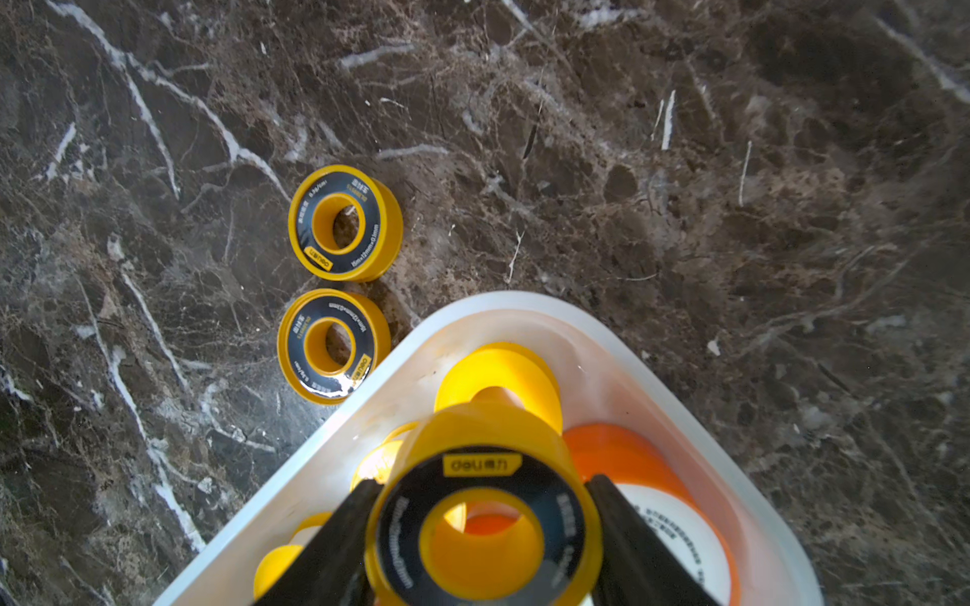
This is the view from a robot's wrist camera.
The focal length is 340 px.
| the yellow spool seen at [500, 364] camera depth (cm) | 15 |
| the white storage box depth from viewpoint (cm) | 12 |
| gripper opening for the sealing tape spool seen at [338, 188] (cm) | 6 |
